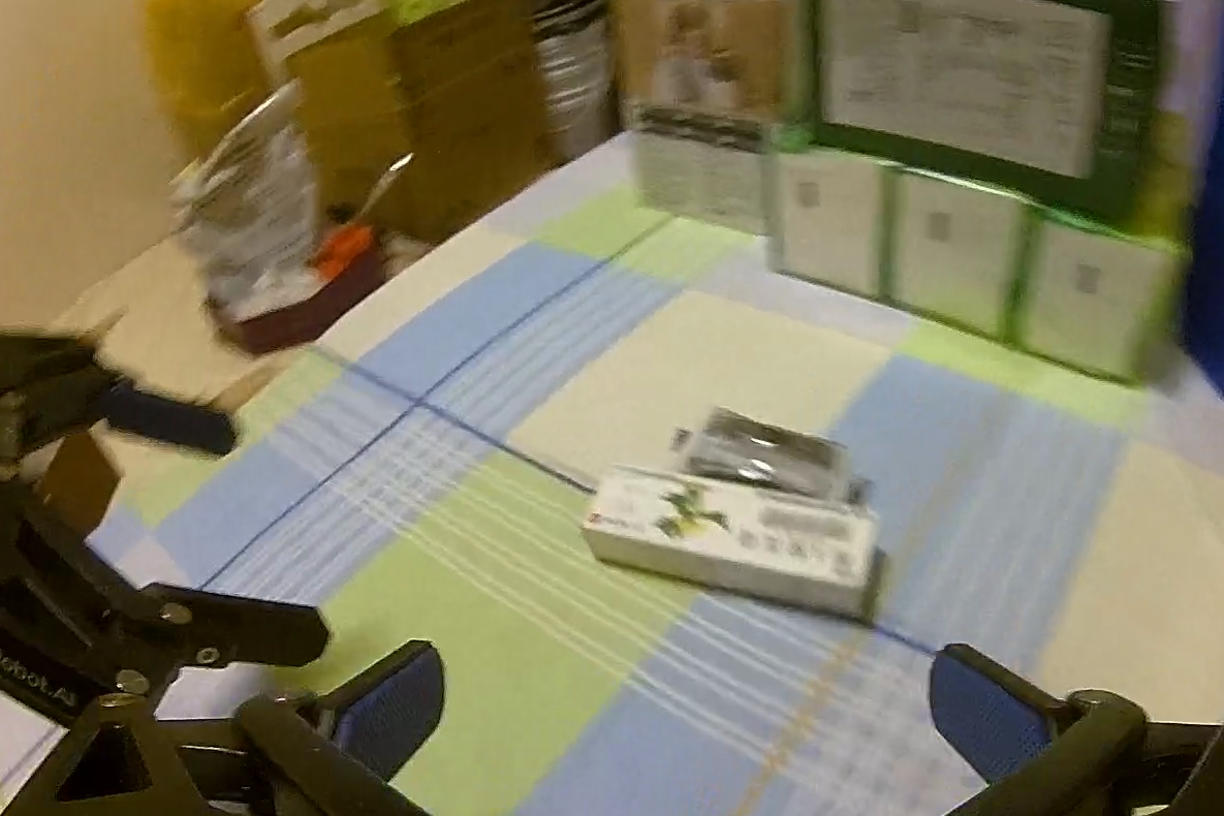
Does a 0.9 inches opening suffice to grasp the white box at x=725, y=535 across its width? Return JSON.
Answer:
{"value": false}
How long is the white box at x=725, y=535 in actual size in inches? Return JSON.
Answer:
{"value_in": 5.0}
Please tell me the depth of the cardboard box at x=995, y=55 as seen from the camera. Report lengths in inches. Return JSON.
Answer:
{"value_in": 13.2}
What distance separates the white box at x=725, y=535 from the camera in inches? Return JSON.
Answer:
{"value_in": 12.9}
